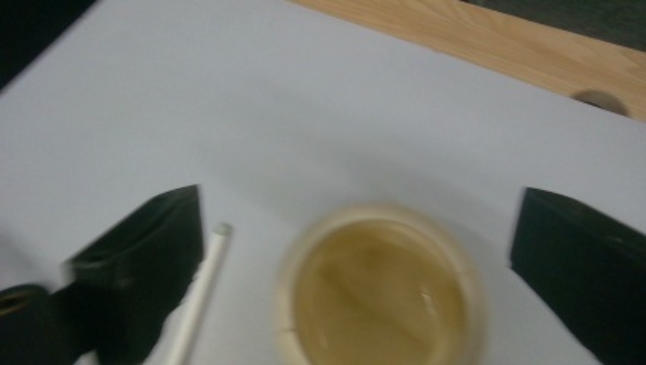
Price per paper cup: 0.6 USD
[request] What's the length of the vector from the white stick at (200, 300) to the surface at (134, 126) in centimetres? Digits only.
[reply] 18.7
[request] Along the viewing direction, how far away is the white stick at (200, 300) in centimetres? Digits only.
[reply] 25.5
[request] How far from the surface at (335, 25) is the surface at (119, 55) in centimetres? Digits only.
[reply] 24.4
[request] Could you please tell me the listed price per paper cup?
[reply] The listed price is 0.6 USD per paper cup.
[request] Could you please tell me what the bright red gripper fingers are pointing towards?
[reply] The fingers are black, not red.
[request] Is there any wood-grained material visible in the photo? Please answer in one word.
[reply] Yes
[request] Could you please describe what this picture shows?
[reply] A blurry view past dark gripper fingers shows a round, pale-rimmed object with a yellowish-brown inside and a thin white stick on a light surface, with a strip of wood beyond.
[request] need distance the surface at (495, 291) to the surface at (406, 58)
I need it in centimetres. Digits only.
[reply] 22.2
